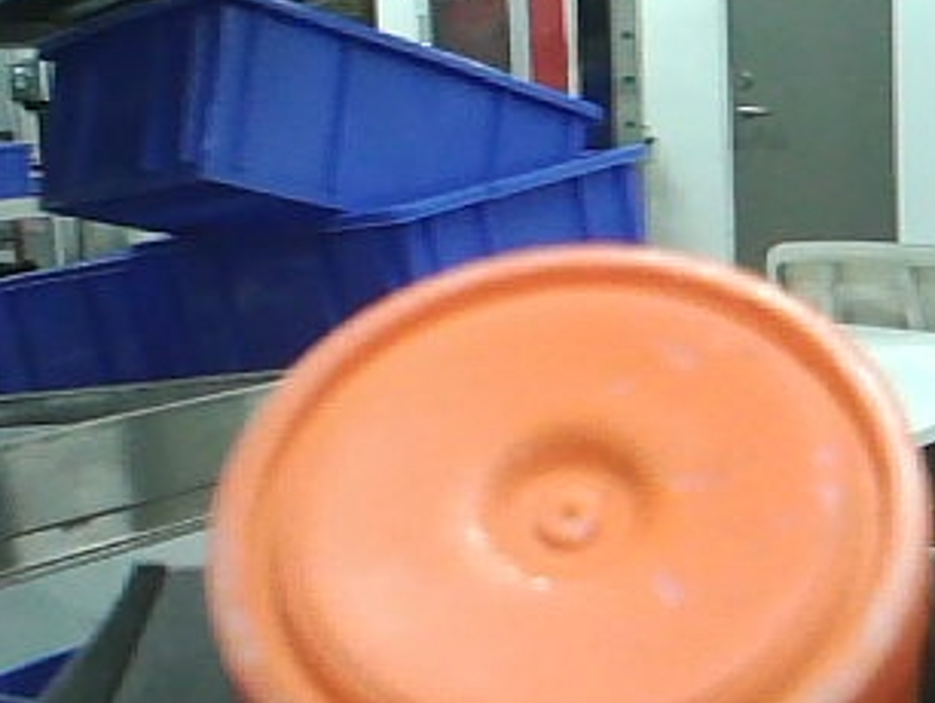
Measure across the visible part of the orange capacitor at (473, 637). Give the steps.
True span ≈ 4.1 cm
Opposite edges: (215, 637), (927, 637)
Span in pixels = 927 - 215 = 712 px
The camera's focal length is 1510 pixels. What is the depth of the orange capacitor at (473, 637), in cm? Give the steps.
Distance = focal length * true span / span in pixels = 1510 * 4.1 / 712 = 8.7 cm
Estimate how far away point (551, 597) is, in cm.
8.6
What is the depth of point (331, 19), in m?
1.052
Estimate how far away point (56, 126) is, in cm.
106.7
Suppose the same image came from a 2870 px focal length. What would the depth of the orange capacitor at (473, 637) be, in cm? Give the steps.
Distance = focal length * true span / span in pixels = 2870 * 4.1 / 712 = 16.5 cm
